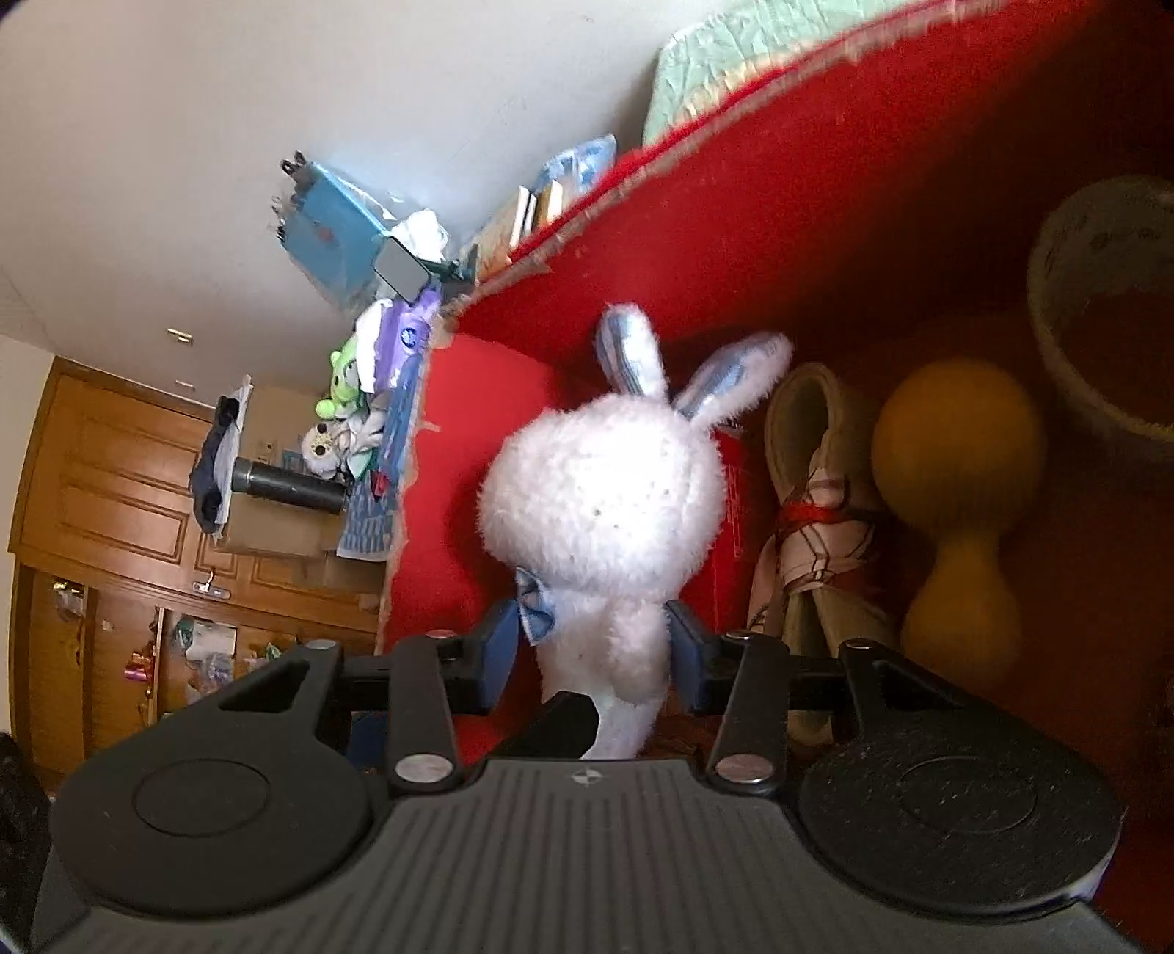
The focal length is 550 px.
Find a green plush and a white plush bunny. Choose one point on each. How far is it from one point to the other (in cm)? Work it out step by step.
Green plush: pixel (344, 398), depth ≈ 84.9 cm
White plush bunny: pixel (605, 498), depth ≈ 15.3 cm
Difference in the image plane ≈ 43.3 cm
Depth difference = 84.9 - 15.3 = 69.6 cm
Straight-line distance = √(difference in the image plane² + depth difference²) = √(43.3² + 69.6²) = 82.0 cm
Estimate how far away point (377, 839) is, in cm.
4.4
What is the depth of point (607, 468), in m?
0.15
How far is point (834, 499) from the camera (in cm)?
16.0
